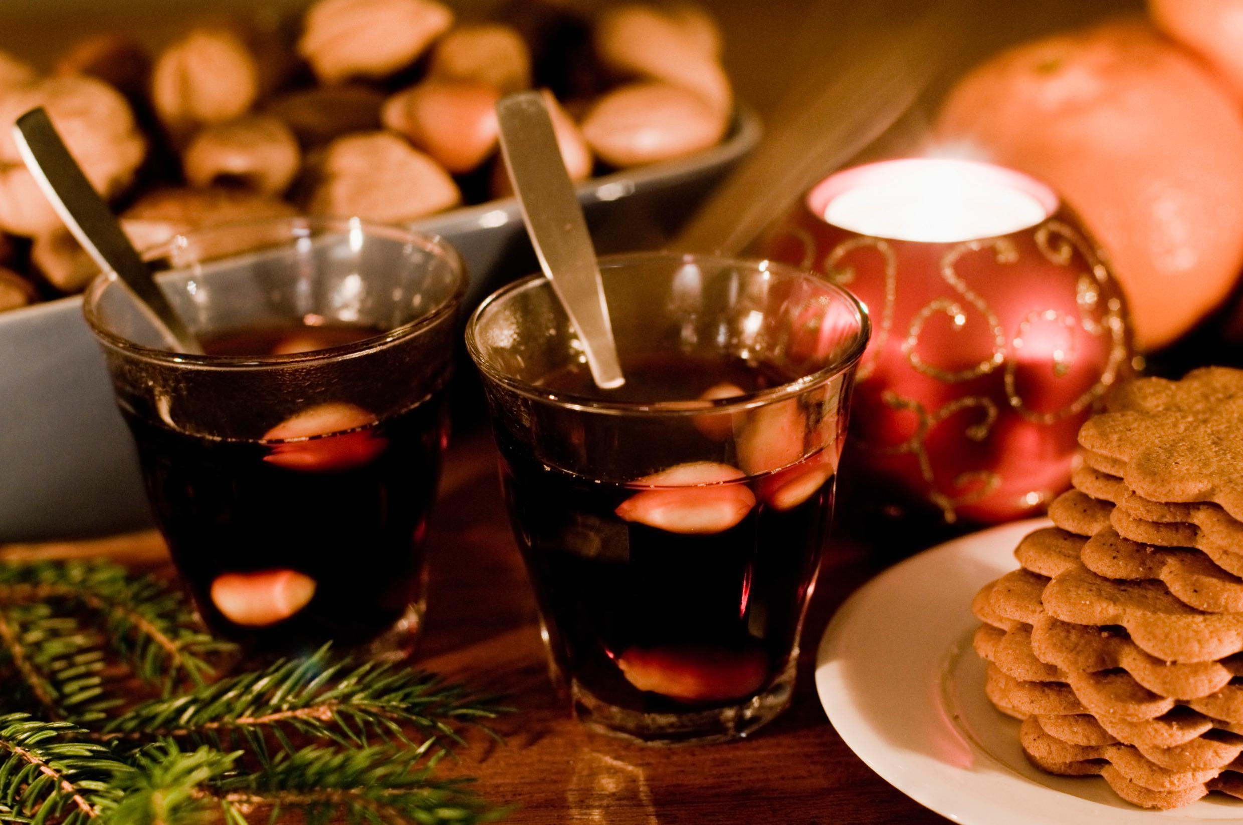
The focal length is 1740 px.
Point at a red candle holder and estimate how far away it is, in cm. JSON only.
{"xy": [965, 331], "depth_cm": 36.4}
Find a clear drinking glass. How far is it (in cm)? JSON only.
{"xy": [675, 481], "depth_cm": 31.3}
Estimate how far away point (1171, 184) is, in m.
0.42
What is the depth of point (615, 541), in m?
0.32
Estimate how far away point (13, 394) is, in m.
0.38
